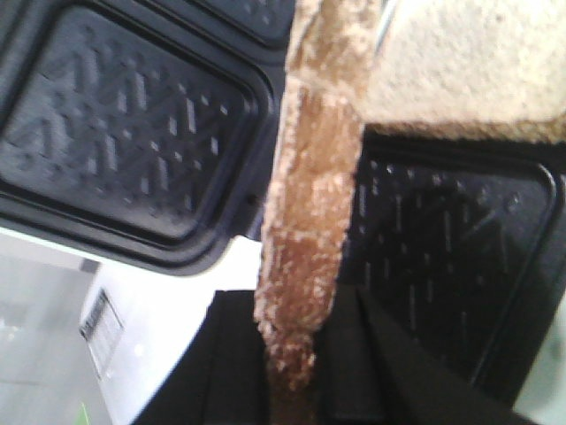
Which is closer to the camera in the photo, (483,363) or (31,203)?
(483,363)

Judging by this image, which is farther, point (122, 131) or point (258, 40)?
point (258, 40)

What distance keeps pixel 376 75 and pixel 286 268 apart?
152 millimetres

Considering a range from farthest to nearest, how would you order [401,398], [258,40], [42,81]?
[258,40] > [42,81] > [401,398]

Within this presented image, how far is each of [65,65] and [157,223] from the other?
0.288 ft

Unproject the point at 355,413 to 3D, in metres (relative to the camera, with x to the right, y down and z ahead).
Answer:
(0.014, 0.038, 0.080)

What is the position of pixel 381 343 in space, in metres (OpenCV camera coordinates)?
(0.020, 0.028, 0.088)

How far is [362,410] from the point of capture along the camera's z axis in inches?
3.15

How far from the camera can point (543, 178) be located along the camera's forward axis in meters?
0.15

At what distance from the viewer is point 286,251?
0.292 ft

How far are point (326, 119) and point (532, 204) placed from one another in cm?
10.5

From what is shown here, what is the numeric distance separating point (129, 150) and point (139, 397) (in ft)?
1.03

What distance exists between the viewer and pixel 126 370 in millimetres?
477

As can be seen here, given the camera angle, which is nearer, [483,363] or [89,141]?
[483,363]

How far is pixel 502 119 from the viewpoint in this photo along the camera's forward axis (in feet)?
0.50

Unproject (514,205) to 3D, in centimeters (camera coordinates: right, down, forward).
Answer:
(8.3, 0.1, 15.7)

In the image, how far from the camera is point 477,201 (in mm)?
170

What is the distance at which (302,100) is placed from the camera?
8.2 centimetres

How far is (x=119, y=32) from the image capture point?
0.21 m

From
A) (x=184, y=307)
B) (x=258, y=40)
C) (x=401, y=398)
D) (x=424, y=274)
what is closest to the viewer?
(x=401, y=398)

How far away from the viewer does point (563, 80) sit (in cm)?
14.1

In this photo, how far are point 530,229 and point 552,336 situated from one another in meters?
0.04

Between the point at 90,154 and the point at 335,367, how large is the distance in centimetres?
17.4
